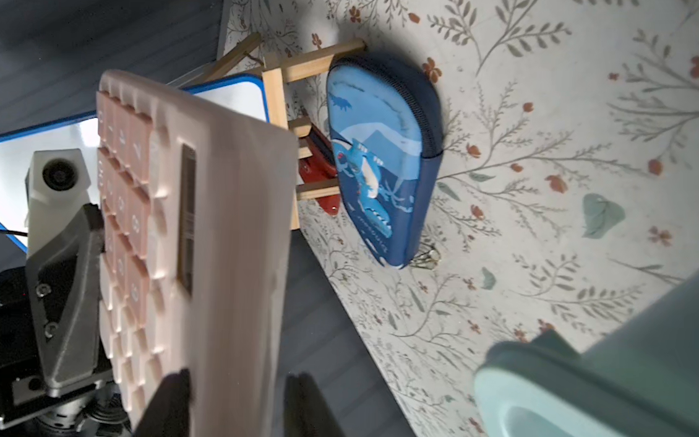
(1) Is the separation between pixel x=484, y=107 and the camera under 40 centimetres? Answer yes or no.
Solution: Yes.
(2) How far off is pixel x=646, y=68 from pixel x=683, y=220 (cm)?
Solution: 7 centimetres.
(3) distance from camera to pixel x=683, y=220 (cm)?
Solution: 25 centimetres.
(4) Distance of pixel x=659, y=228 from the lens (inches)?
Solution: 10 inches.
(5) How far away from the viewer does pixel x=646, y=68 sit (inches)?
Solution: 8 inches.
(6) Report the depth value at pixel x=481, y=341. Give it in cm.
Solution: 46 centimetres.
